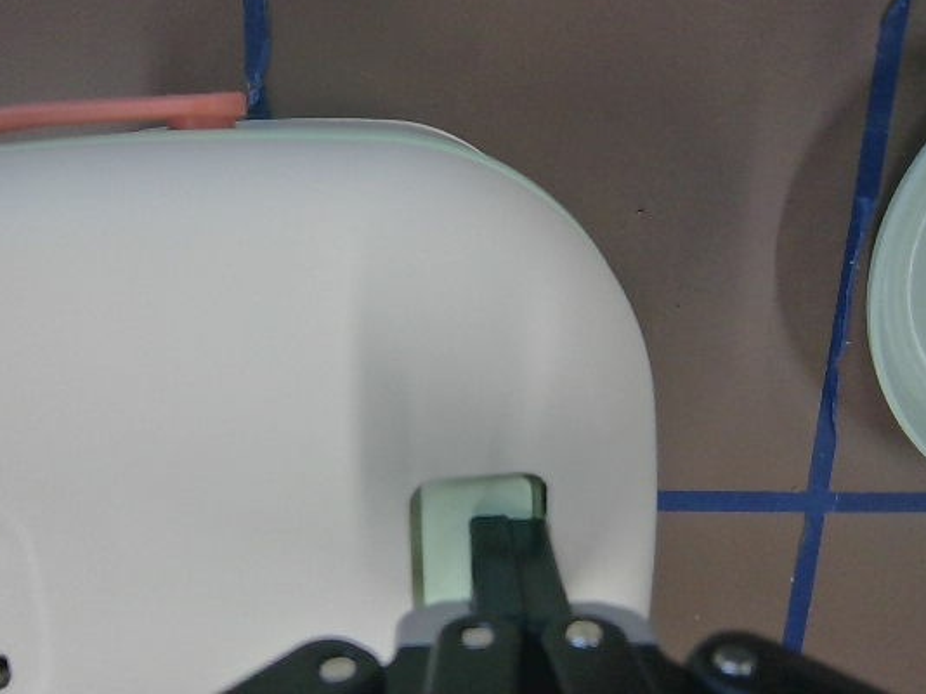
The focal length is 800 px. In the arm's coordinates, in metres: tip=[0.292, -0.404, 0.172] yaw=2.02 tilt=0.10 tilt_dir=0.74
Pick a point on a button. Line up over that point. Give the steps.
Button: at (455, 530)
Where the gripper would land: (466, 341)
Gap right in the image ≈ -0.010 m
Gap up in the image ≈ 0.004 m
Image right, in the arm's axes = (cos(yaw), sin(yaw)) = (cos(2.02), sin(2.02)) = (-0.434, 0.901)
Image up, in the arm's axes = (-sin(yaw), cos(yaw)) = (-0.901, -0.434)
Move = gap right × image right + gap up × image up = -0.010 × (-0.434, 0.901) + 0.004 × (-0.901, -0.434) = (0.001, -0.011) m
New position = tip + move = (0.292, -0.404) + (0.001, -0.011) = (0.293, -0.415) m
Length of the move = √(0.001² + (-0.011)²) = 0.011 m
Lined up before moving (within 0.02 m)? 0.011 < 0.02, so yes
